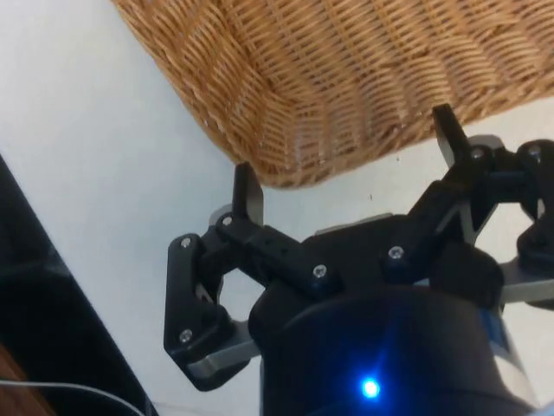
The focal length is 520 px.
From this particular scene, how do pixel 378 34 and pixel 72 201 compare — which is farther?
pixel 72 201

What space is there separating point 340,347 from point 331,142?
237mm

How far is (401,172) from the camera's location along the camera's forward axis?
1.292 ft

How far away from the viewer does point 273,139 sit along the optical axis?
13.60 inches

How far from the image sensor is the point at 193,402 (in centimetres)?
63.7

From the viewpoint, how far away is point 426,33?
312mm

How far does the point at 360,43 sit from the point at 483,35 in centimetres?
7.0

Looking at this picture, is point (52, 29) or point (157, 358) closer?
point (52, 29)

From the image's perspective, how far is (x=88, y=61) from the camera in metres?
0.370

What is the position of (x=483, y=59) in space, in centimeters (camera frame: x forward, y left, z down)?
(30.0, -11.6, -8.9)

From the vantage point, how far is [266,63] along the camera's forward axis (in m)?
0.333

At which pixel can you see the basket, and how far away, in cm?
(347, 78), 33.5 cm

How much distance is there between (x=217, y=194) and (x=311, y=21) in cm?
16.6

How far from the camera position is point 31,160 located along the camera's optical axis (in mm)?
434

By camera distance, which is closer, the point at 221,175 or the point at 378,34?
the point at 378,34

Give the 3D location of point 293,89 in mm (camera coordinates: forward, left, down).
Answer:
(345, -9, -83)

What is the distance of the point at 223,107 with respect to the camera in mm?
319

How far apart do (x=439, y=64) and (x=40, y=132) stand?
11.78 inches
